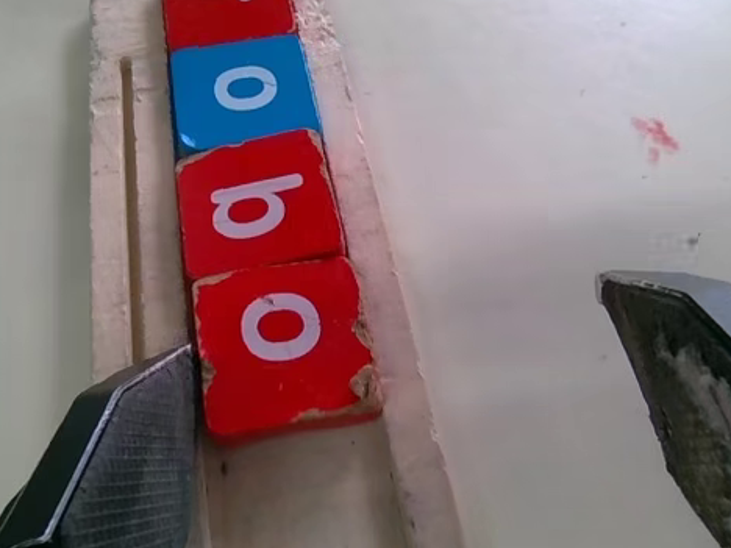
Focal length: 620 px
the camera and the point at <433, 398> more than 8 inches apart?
No.
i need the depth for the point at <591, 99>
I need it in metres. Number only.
0.165
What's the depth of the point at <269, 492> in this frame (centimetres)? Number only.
10.5
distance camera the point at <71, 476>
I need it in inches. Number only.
2.5
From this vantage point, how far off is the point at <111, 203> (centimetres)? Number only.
12.8
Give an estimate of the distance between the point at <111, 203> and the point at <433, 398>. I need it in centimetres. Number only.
7.8
